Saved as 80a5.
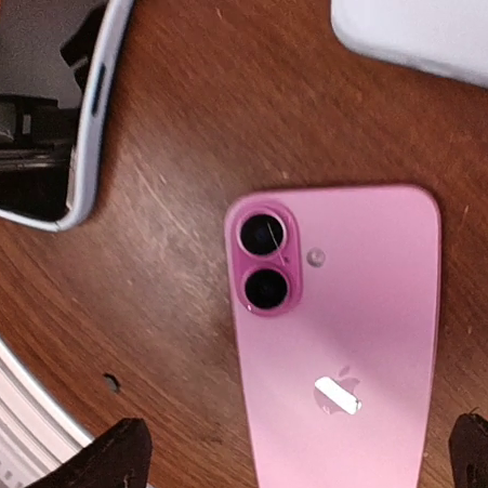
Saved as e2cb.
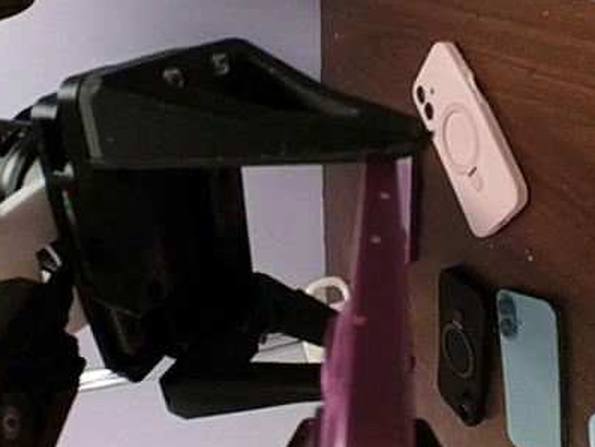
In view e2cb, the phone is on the right.
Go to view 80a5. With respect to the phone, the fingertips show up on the left side of the frame.
